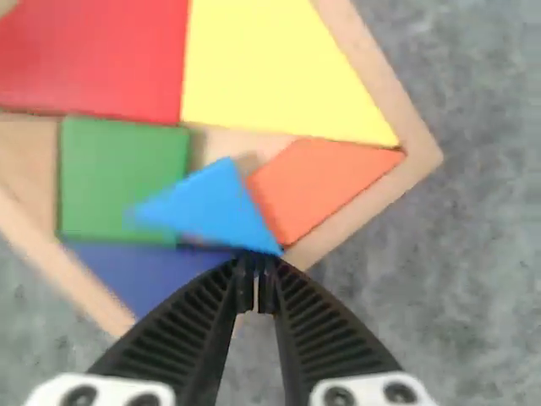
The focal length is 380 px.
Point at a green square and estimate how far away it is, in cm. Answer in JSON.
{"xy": [122, 173], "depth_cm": 12.1}
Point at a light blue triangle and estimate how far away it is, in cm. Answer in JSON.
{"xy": [212, 207], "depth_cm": 12.4}
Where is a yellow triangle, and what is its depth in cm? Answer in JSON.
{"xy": [270, 68], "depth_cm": 12.0}
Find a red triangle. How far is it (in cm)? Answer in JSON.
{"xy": [94, 51], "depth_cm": 11.2}
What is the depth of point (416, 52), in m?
0.131
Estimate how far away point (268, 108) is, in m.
0.123
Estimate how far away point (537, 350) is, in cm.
16.5
